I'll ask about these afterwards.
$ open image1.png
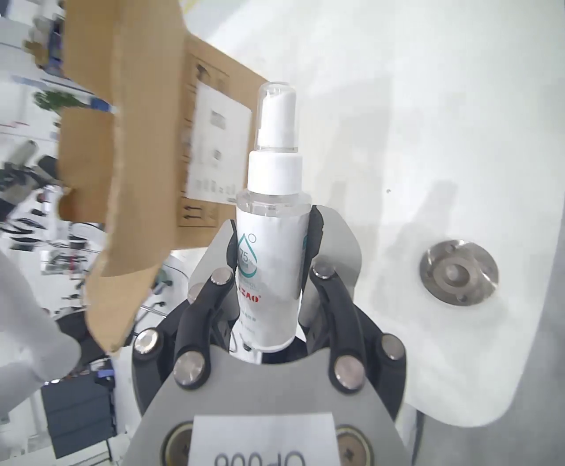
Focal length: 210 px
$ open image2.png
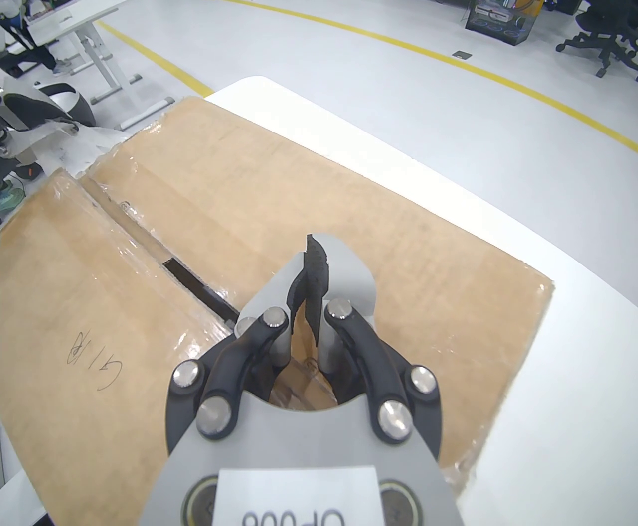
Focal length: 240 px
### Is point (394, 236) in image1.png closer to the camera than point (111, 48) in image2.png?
Yes.

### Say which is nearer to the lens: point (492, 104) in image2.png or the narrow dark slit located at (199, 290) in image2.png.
narrow dark slit located at (199, 290) in image2.png

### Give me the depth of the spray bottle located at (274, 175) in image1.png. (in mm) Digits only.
93

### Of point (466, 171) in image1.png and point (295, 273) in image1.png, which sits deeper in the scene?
point (466, 171) in image1.png

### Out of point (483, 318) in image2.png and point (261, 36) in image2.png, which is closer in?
point (483, 318) in image2.png

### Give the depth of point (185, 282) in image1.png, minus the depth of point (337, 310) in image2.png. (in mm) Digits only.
1905

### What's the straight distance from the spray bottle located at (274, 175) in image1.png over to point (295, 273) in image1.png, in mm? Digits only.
50

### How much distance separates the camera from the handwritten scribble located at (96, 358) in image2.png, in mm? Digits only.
118

